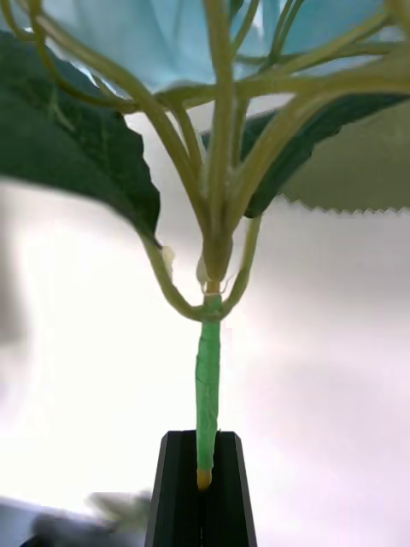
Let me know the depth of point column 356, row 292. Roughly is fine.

19 centimeters.

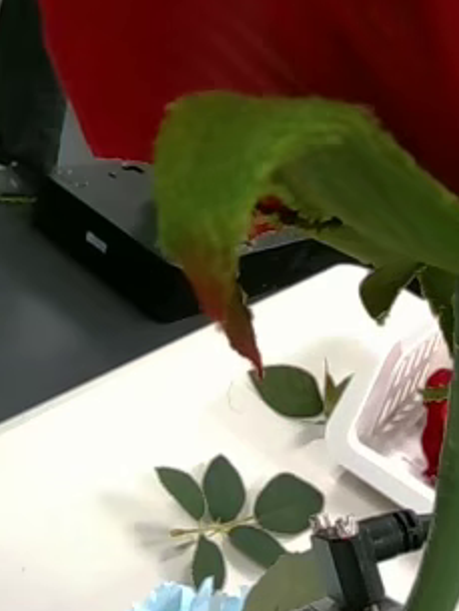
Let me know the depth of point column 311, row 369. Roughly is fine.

76 centimeters.

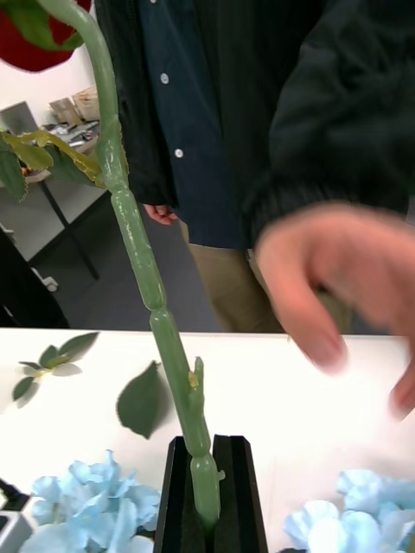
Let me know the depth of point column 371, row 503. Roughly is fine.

24 centimeters.

